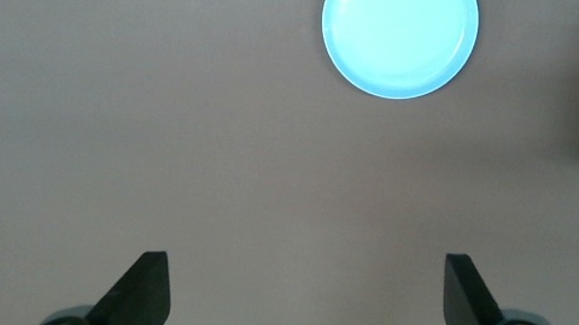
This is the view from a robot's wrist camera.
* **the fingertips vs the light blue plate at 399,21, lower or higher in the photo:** lower
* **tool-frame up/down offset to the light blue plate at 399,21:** 5.0 inches up
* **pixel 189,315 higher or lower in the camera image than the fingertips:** lower
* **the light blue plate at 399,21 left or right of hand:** right
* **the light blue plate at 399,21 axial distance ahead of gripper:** 16.6 inches
